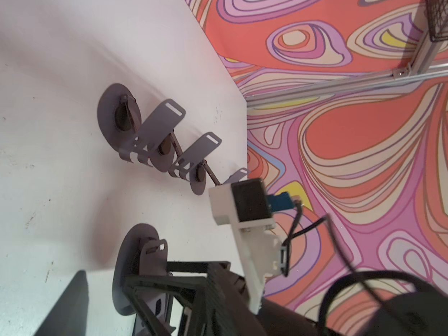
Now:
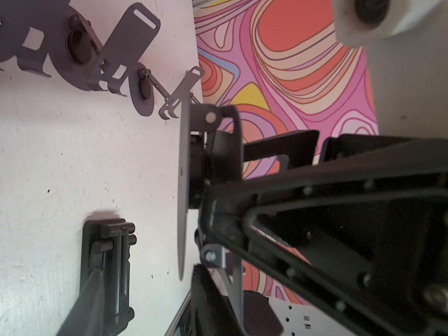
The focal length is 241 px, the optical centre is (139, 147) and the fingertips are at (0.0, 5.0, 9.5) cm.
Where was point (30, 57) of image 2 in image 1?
[143, 155]
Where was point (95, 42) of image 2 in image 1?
[177, 146]
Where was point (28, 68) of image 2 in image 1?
[142, 161]
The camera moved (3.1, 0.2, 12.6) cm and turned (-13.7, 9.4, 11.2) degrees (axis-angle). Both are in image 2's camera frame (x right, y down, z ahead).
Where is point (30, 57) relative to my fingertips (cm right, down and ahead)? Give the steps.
Match in image 1: (143, 155)
Lens distortion: small
Without the rotation = (143, 155) rotated by (13.7, -9.4, -11.2) degrees = (99, 100)
Shift in x = 99 − 30 = 69 px
Pixels from centre = 99 − 139 = -40 px
Depth = (focal length × move right − pixels from centre × move ahead) / shift = (241 × 3.1 − (-40) × 12.6) / 69 = (747.1 − (-504)) / 69 = 1251.1 / 69 = 18.1 cm
Right of the camera ≈ -8.2 cm
Down from the camera ≈ -6.3 cm
Offset = (right, down, depth) − fingertips = (-8.2, -6.3, 18.1) − (0.0, 5.0, 9.5) = (-8.2, -11.3, 8.6) cm
If I closed now, would that point be between the fingertips? no
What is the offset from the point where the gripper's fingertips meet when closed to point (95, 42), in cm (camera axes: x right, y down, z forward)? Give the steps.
Match in image 1: (177, 146)
Lens distortion: small, but non-square pixels can throw off triangulation
Depth by eye ≈ 25.5 cm
Right of the camera ≈ -4.7 cm
Down from the camera ≈ -10.4 cm
Offset = (right, down, depth) − fingertips = (-4.7, -10.4, 25.5) − (0.0, 5.0, 9.5) = (-4.7, -15.4, 16.0) cm
If I closed now, would that point be between the fingertips? no
